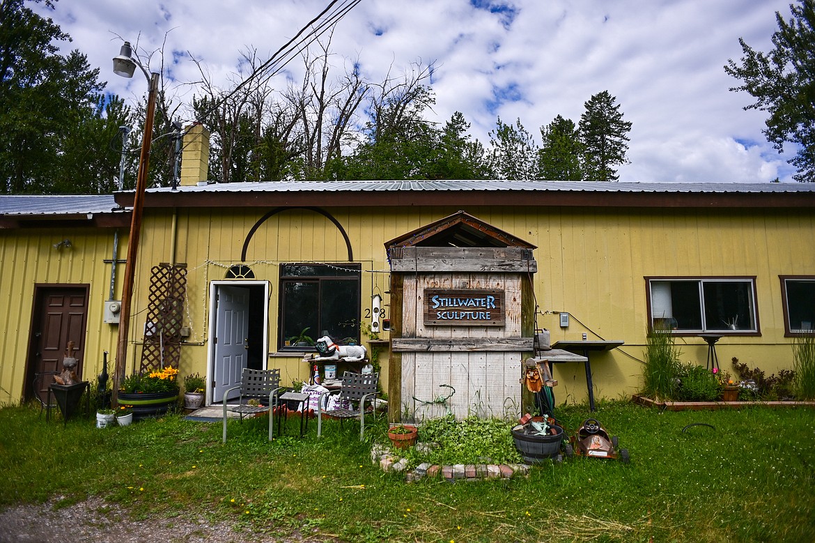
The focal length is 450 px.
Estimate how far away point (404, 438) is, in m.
4.453
